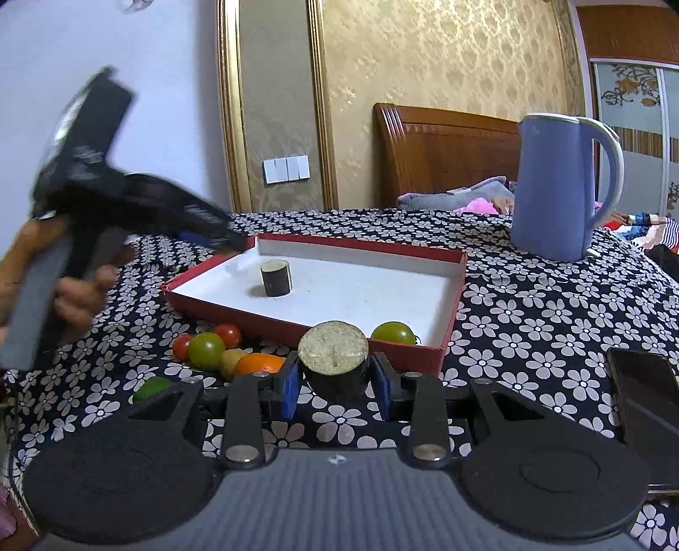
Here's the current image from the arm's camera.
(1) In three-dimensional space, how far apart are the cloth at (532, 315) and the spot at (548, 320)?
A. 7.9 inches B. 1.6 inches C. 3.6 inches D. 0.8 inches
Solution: D
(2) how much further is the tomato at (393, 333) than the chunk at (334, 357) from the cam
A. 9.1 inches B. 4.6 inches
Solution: B
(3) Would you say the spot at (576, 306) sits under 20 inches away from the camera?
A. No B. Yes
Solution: B
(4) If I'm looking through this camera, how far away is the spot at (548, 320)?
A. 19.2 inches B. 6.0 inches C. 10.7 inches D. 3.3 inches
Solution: C
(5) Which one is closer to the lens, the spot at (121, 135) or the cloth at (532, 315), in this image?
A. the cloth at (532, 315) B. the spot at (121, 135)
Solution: A
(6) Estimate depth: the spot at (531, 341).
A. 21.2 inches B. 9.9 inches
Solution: B
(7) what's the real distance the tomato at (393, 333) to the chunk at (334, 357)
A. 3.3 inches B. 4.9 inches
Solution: B
